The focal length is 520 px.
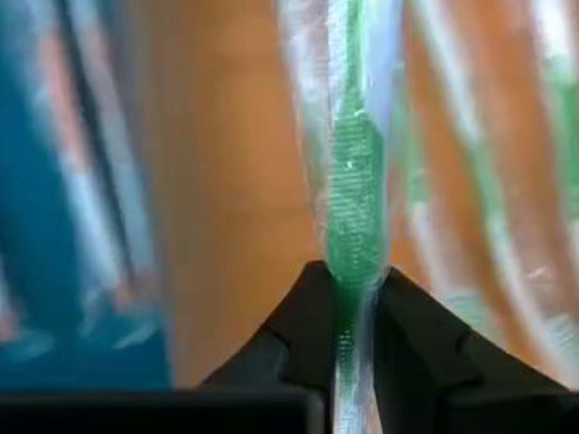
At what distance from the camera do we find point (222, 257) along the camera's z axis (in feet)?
0.705

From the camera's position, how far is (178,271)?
0.716ft

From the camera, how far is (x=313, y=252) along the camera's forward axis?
210 mm

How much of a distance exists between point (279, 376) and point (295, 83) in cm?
15.7

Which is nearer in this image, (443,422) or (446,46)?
(443,422)

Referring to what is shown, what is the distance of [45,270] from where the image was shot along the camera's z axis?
226 millimetres

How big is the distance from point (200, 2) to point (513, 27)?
121mm

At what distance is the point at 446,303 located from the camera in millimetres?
202

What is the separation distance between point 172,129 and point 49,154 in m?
0.054

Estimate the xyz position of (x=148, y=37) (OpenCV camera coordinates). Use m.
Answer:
(-0.057, -0.073, 0.207)

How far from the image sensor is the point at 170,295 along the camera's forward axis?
0.720 ft

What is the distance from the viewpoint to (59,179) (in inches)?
8.60

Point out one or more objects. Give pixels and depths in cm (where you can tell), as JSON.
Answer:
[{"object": "orange tray", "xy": [232, 98], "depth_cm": 20.6}, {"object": "toothbrush", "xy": [349, 98]}]

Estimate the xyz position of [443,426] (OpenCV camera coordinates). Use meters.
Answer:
(0.018, 0.025, 0.061)

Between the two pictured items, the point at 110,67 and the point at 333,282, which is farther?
the point at 110,67

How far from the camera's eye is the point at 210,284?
0.712ft

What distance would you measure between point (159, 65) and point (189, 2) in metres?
0.028

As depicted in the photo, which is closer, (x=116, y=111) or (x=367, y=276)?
(x=367, y=276)
